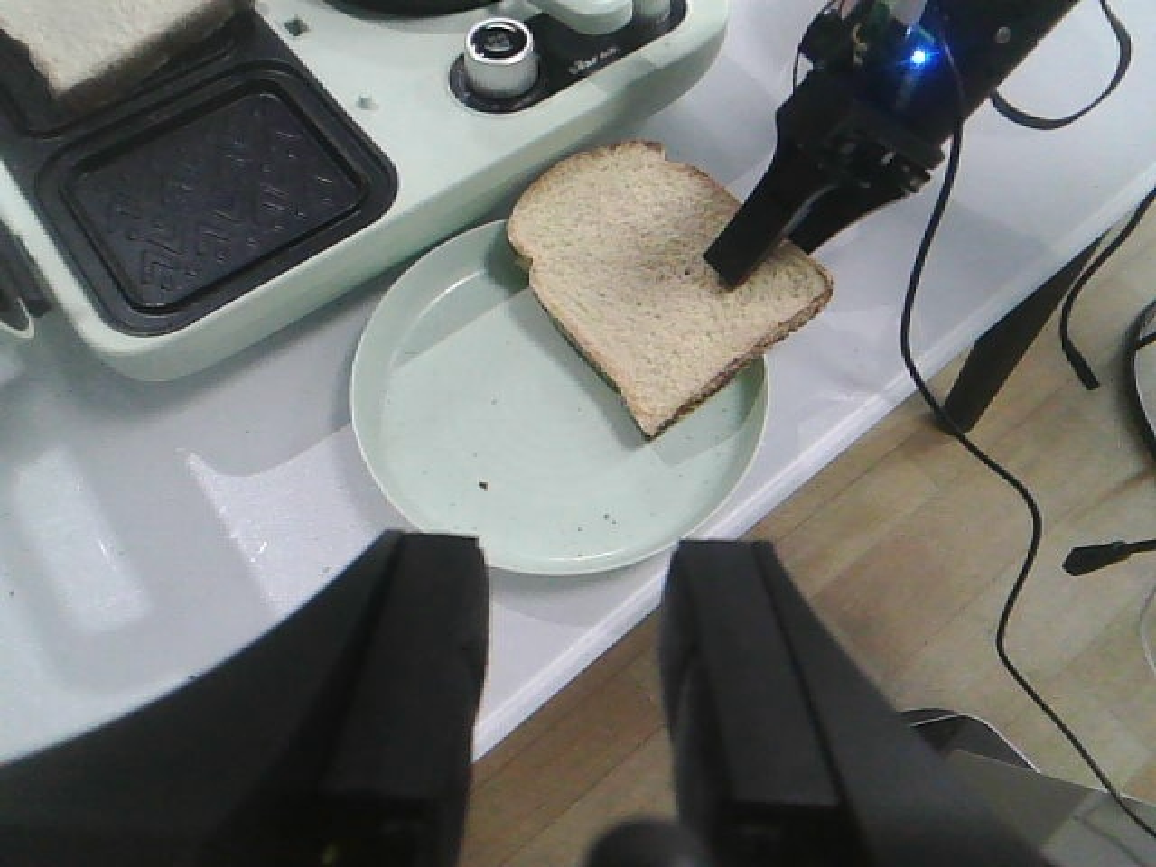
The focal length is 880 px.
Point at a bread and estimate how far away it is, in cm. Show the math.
Location: (611, 230)
Edges: (566, 334), (734, 200)
Apparent span = √((734 - 566)² + (334 - 200)²) = 215 px
Physical span ≈ 10.5 cm
Depth = focal length × physical span / apparent span = 880 × 10.5 / 215 = 43.0 cm
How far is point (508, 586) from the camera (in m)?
0.370
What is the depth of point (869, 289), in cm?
44.4
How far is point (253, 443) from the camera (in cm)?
40.2
